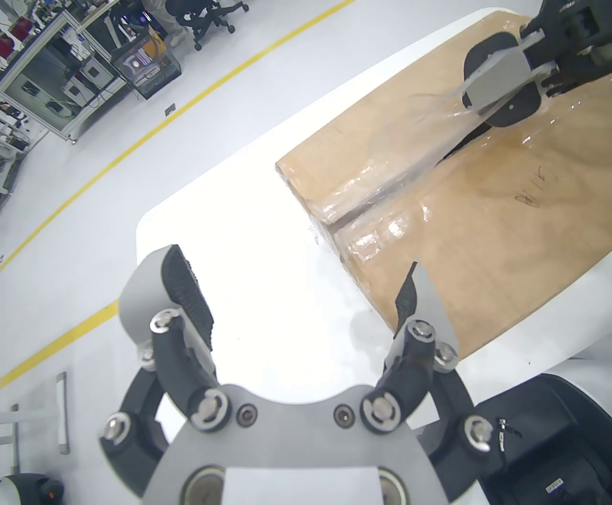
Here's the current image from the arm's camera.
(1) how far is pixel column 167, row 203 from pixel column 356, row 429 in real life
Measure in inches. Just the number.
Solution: 24.6
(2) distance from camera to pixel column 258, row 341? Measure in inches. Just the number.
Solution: 14.2
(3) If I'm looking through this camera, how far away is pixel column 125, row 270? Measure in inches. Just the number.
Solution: 57.2
